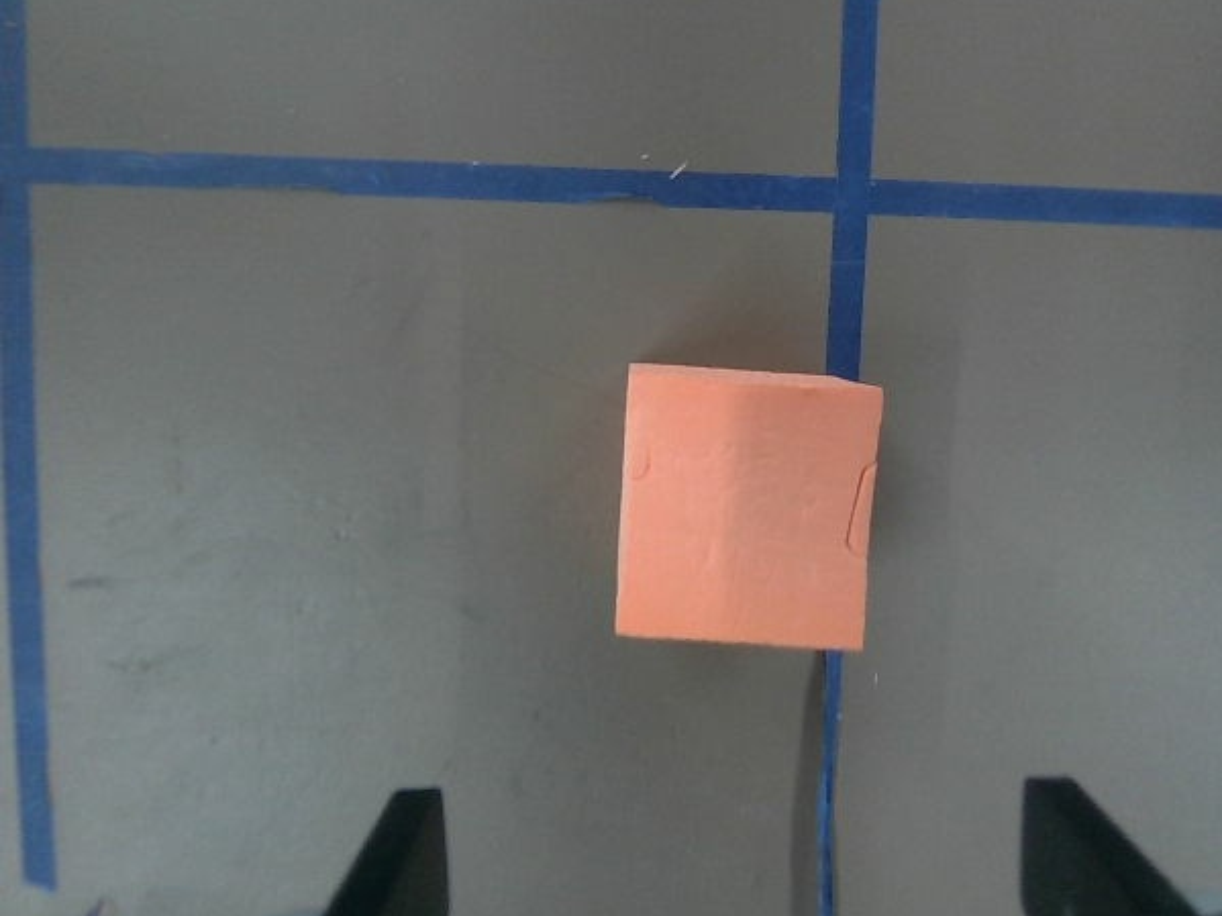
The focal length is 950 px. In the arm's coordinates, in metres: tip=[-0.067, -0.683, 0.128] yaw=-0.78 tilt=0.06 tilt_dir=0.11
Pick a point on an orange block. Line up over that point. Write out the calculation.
Orange block: pixel (749, 466)
Spot straight below the gripper: (686, 634)
Offset right in the picture ≈ 0.012 m
Offset up in the picture ≈ 0.054 m
Picture right, in the arm's axes = (cos(yaw), sin(yaw)) = (cos(-0.78), sin(-0.78)) = (0.711, -0.703)
Picture up, in the arm's axes = (-sin(yaw), cos(yaw)) = (0.703, 0.711)
Move = offset right × picture right + offset up × picture up = 0.012 × (0.711, -0.703) + 0.054 × (0.703, 0.711) = (0.046, 0.030) m
Target = tip + move = (-0.067, -0.683) + (0.046, 0.030) = (-0.021, -0.653) m
Length of the move = √(0.046² + 0.030²) = 0.055 m
Lined up before moving (within 0.02 m)? 0.055 ≥ 0.02, so no
